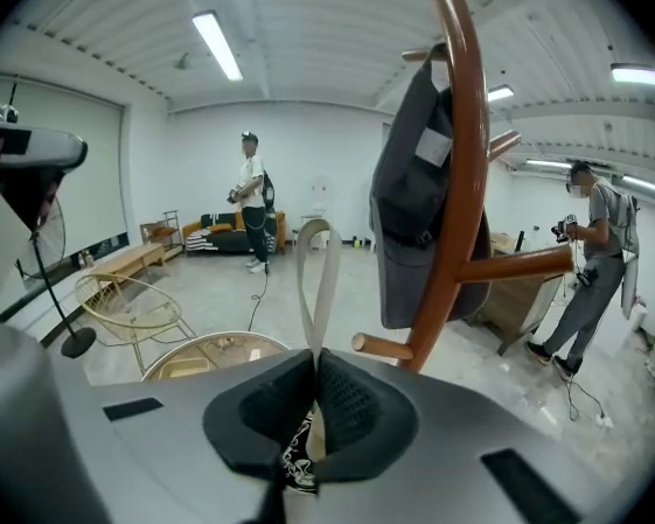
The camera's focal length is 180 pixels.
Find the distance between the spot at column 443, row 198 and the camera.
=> 17 centimeters
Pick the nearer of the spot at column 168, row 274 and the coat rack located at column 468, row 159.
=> the coat rack located at column 468, row 159
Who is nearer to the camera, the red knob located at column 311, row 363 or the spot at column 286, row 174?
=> I don't see a red knob.
